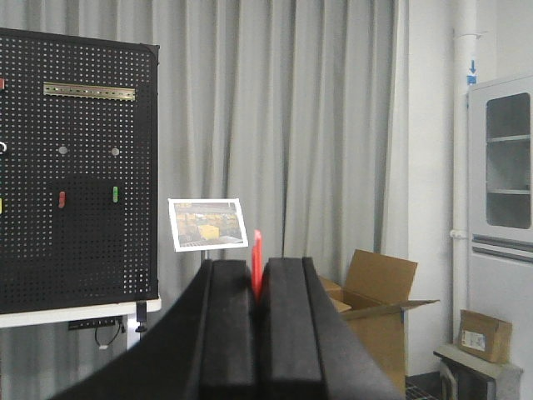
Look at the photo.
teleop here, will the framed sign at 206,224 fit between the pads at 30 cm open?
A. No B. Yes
B

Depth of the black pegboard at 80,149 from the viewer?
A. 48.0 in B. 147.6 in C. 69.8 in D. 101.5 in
A

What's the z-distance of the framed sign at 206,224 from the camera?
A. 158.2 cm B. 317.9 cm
A

